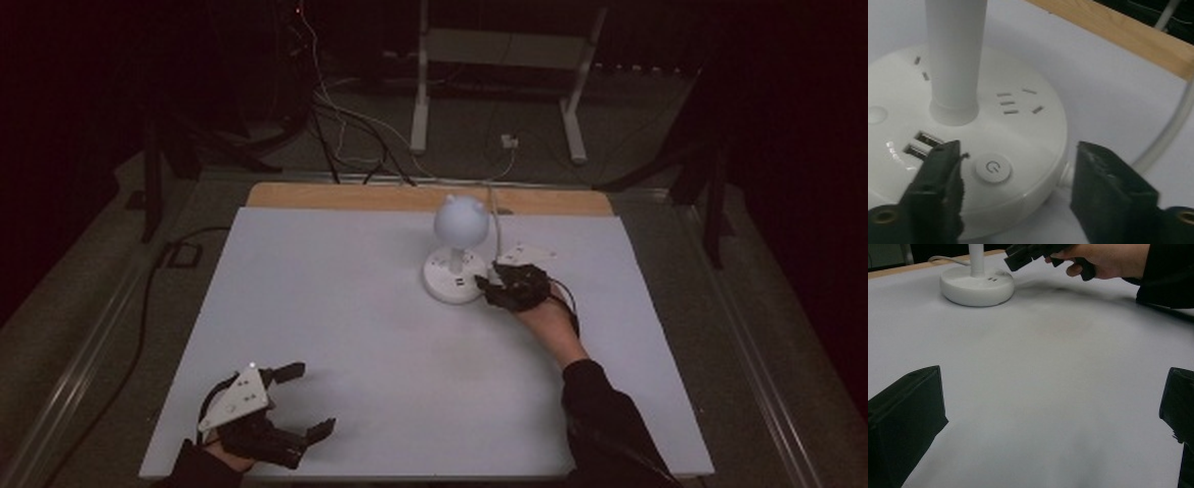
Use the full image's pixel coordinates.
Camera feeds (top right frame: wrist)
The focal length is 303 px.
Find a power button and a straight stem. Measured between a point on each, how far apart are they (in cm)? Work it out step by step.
Power button: at (993, 168), depth ≈ 13.2 cm
Straight stem: at (954, 46), depth ≈ 11.3 cm
Offset across the image ≈ 4.9 cm
Depth offset = 13.2 - 11.3 = 1.9 cm
Distance = √(offset across the image² + depth offset²) = √(4.9² + 1.9²) = 5.3 cm
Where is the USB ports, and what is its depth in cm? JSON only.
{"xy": [929, 139], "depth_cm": 13.8}
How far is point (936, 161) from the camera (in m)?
0.088
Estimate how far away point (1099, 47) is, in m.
0.251
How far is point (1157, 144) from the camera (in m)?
0.188
